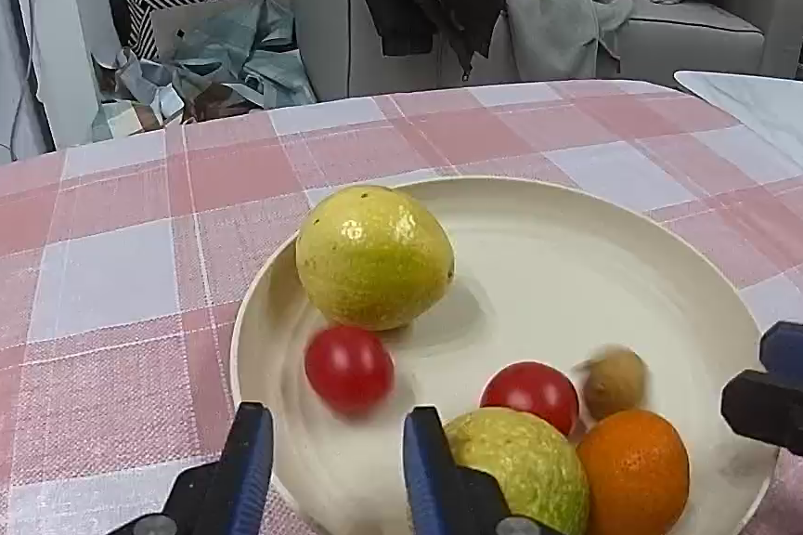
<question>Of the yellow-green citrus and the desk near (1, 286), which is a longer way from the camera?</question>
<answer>the desk</answer>
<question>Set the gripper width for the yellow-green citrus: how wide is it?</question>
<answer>~5cm</answer>
